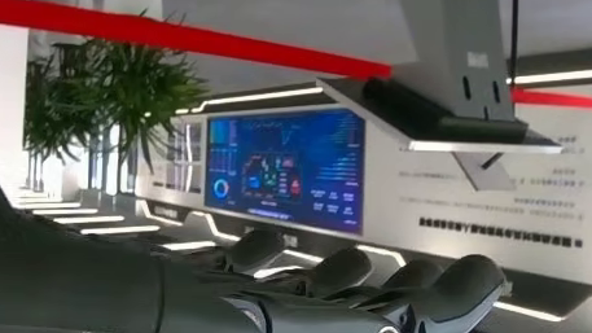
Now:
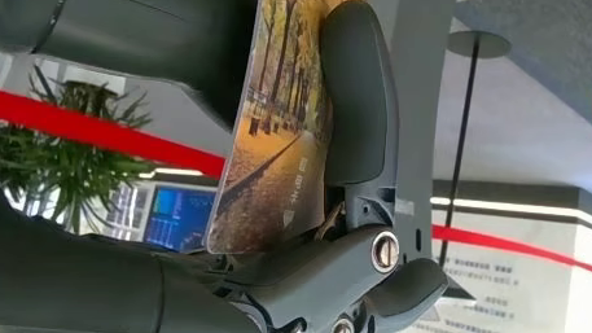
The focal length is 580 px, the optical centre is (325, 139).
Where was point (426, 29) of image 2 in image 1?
out of view
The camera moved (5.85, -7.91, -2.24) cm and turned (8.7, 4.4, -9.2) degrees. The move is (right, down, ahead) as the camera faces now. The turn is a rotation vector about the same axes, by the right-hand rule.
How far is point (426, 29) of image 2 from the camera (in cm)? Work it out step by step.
Same point in image 1: out of view, so can't triangulate
Estimated depth ≈ 135.3 cm
